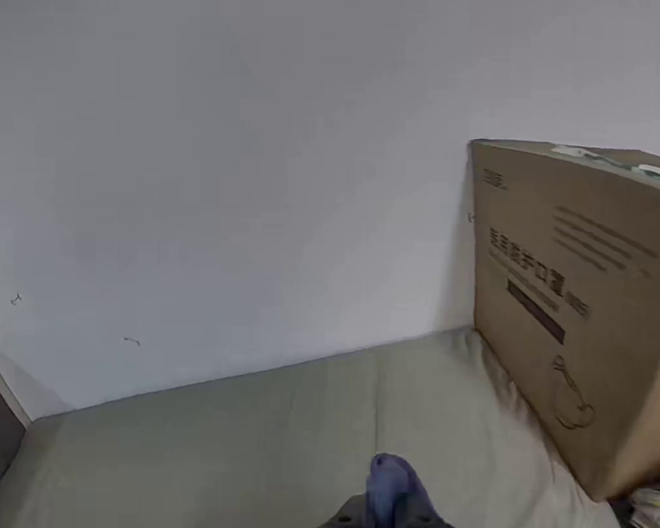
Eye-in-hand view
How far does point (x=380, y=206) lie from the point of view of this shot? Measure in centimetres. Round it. 83 cm
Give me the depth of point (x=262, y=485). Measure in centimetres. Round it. 58 cm
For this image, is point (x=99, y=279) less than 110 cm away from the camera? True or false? true
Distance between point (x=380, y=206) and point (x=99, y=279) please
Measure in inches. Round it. 28 in
